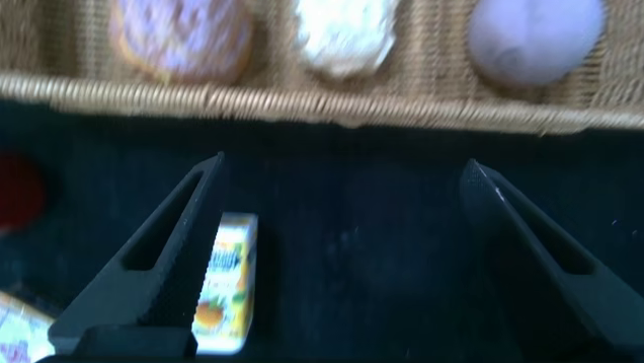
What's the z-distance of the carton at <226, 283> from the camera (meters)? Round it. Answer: 0.19
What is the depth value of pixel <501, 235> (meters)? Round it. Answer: 0.10
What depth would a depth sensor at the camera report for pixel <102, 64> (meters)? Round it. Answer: 0.21
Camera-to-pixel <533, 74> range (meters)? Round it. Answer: 0.19
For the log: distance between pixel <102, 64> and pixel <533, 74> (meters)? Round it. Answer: 0.27
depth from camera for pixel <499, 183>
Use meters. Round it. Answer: 0.11
